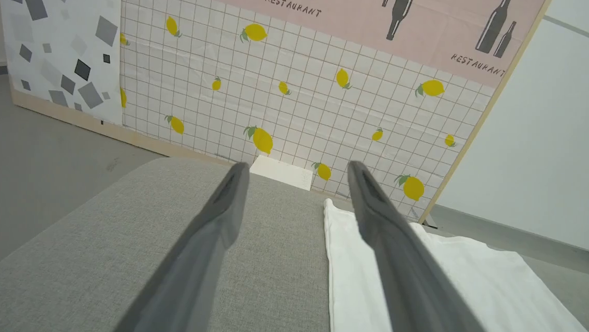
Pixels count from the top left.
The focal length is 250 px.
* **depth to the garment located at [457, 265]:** 375 millimetres
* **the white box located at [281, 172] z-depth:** 929 millimetres
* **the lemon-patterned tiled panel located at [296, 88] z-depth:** 861 millimetres
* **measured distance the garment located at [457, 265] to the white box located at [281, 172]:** 636 millimetres
